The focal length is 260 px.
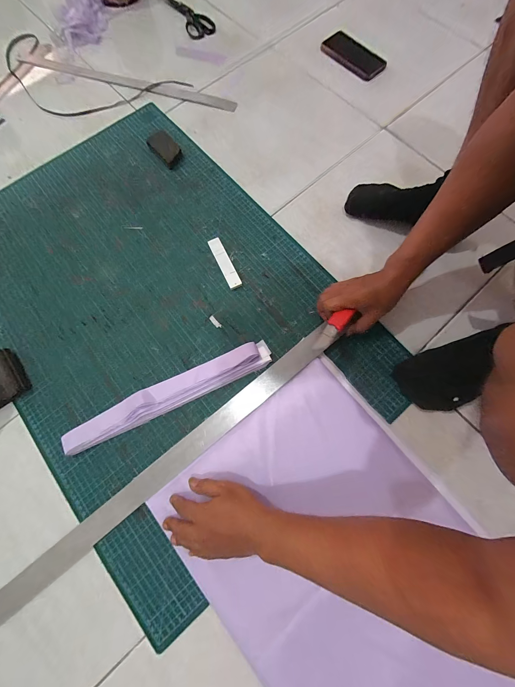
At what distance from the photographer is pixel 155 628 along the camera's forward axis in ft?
1.260

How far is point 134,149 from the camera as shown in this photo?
563 mm

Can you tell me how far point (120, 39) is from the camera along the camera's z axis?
68.8 centimetres

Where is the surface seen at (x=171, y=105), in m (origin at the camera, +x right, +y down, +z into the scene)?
(-0.216, -0.598, 0.613)

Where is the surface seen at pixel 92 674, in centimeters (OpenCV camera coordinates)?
(-22.7, 45.0, 37.0)

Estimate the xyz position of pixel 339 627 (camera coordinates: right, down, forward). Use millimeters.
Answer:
(115, 403, 392)

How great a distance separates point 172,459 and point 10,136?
0.825 metres

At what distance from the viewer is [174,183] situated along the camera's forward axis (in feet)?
1.822

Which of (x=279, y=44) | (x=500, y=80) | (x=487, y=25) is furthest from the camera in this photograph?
(x=487, y=25)

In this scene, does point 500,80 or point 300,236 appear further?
point 300,236

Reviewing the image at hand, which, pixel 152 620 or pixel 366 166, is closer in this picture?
pixel 152 620

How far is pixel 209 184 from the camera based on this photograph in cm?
55.8

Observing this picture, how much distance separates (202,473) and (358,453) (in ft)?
0.835

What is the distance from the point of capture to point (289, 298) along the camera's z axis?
505mm

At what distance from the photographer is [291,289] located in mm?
509

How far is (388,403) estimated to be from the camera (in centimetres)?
46.2

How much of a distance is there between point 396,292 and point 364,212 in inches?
8.72

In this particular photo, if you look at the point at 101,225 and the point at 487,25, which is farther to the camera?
the point at 487,25

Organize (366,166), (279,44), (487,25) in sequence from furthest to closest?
(487,25) > (279,44) > (366,166)

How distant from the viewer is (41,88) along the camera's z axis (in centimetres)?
60.8

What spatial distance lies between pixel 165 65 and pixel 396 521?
44.63 inches

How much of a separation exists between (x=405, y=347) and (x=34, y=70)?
3.678 feet

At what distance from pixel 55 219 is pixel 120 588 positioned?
0.677m
